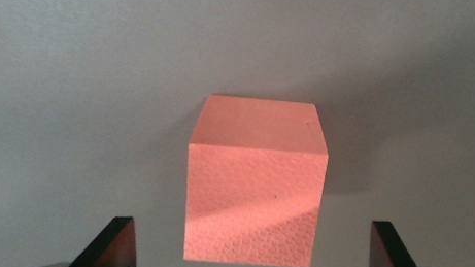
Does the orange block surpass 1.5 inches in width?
Yes.
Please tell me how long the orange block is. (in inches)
3.3 inches.
